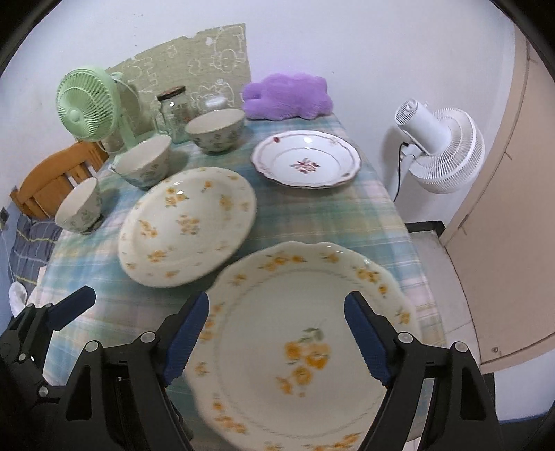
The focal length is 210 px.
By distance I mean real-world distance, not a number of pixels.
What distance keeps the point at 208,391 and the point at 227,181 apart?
0.262 metres

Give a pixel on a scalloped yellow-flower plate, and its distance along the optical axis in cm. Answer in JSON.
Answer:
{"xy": [305, 347], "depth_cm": 17.7}

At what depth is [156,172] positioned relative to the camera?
323 mm

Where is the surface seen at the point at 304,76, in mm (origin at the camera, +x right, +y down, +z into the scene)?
(71, -409, 426)

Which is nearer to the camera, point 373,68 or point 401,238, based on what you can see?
point 401,238

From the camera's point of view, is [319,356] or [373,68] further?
[373,68]

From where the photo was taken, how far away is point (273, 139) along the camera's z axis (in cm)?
36.5

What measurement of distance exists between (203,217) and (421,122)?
54.4 centimetres

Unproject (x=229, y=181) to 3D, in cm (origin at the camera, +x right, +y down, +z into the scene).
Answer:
(-6.7, -8.0, 29.4)

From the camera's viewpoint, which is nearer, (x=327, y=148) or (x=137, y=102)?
(x=327, y=148)

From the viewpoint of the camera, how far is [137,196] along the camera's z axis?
1.166 ft

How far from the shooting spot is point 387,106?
0.523 meters

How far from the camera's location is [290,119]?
485 mm

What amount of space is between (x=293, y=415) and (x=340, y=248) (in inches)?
6.57

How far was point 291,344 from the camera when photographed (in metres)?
0.179

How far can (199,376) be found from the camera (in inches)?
5.98

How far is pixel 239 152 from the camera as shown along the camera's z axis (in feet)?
1.318

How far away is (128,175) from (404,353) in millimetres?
408

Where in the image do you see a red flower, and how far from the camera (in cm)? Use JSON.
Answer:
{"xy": [306, 166], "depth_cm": 34.7}
